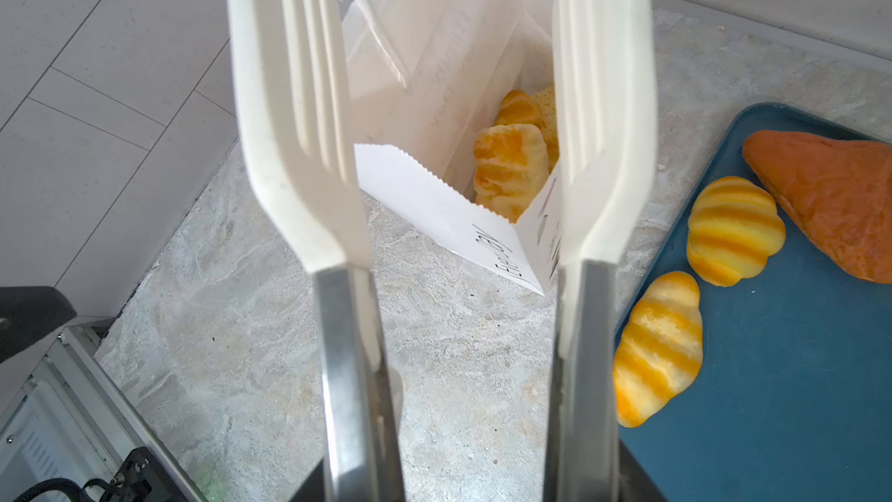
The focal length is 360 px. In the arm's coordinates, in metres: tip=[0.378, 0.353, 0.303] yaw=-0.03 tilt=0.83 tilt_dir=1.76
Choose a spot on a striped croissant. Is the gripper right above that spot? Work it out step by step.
Striped croissant: at (658, 359)
Going straight down, the gripper lands at: (533, 369)
Error right in the picture ≈ 0.104 m
Error up in the picture ≈ 0.008 m
Picture right, in the arm's axes = (cos(yaw), sin(yaw)) = (cos(-0.03), sin(-0.03)) = (1.000, -0.030)
Picture up, in the arm's axes = (-sin(yaw), cos(yaw)) = (0.030, 1.000)
Move = error right × picture right + error up × picture up = 0.104 × (1.000, -0.030) + 0.008 × (0.030, 1.000) = (0.104, 0.005) m
Goal = tip + move = (0.378, 0.353) + (0.104, 0.005) = (0.482, 0.358) m
Length of the move = √(0.104² + 0.005²) = 0.104 m
Lined up (within 0.02 m)? 0.104 ≥ 0.02, so no
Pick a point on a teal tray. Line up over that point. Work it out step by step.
Teal tray: at (841, 407)
Going straight down, the gripper lands at: (533, 369)
Error right in the picture ≈ 0.242 m
Error up in the picture ≈ -0.026 m
Picture right, in the arm's axes = (cos(yaw), sin(yaw)) = (cos(-0.03), sin(-0.03)) = (1.000, -0.030)
Picture up, in the arm's axes = (-sin(yaw), cos(yaw)) = (0.030, 1.000)
Move = error right × picture right + error up × picture up = 0.242 × (1.000, -0.030) + (-0.026) × (0.030, 1.000) = (0.241, -0.033) m
Goal = tip + move = (0.378, 0.353) + (0.241, -0.033) = (0.619, 0.320) m
Length of the move = √(0.241² + (-0.033)²) = 0.243 m
Lined up before moving (within 0.02 m)? 0.243 ≥ 0.02, so no
